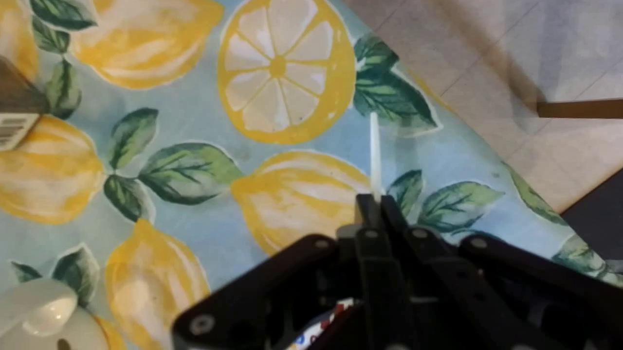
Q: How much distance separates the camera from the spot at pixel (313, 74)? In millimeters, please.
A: Maybe 182 mm.
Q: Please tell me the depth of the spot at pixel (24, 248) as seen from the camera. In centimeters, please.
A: I'd say 22.0 cm.
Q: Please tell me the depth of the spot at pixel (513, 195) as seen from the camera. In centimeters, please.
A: Approximately 17.9 cm.
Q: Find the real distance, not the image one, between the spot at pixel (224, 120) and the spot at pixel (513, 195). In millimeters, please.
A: It's about 154 mm.
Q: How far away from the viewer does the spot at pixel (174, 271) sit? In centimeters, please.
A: It's roughly 21.0 cm from the lens.
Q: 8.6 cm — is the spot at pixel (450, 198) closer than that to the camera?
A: nope
